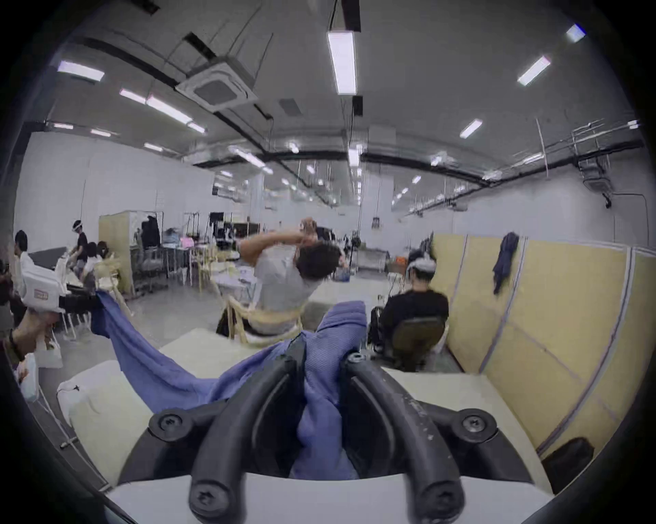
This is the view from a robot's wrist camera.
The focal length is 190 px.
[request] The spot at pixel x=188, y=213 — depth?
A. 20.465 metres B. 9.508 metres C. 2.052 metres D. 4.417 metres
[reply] D
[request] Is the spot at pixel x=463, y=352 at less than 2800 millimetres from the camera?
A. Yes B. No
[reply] A
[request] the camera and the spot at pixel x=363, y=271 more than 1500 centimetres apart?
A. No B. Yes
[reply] A
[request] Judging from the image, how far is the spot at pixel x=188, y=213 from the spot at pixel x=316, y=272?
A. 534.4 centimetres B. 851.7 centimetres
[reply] A
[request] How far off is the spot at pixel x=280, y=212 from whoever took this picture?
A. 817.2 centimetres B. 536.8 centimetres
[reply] A
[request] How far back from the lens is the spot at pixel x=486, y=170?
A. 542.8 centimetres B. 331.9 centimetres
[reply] A
